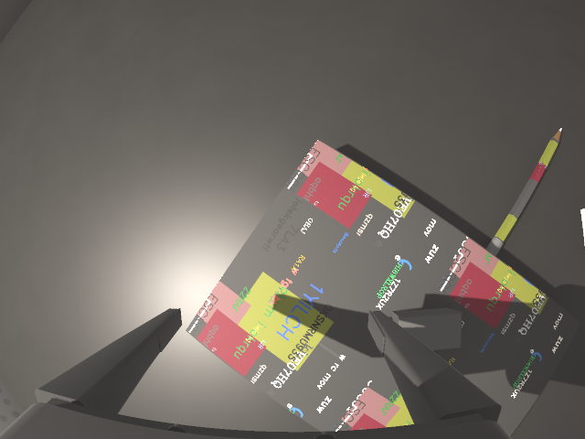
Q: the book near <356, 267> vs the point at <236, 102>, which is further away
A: In terms of distance to the camera, between the book near <356, 267> and the point at <236, 102> the larger belongs to the point at <236, 102>.
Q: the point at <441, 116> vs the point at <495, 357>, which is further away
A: In terms of distance to the camera, between the point at <441, 116> and the point at <495, 357> the larger belongs to the point at <441, 116>.
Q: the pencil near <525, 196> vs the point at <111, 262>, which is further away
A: In terms of distance to the camera, between the pencil near <525, 196> and the point at <111, 262> the larger belongs to the point at <111, 262>.
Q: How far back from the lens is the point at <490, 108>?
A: The z-distance from the camera to the point at <490, 108> is 254 mm.
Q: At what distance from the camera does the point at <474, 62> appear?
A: Looking through the camera, the point at <474, 62> is about 263 mm away.
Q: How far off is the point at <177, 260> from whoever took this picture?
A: The distance from the camera to the point at <177, 260> is 275 mm.
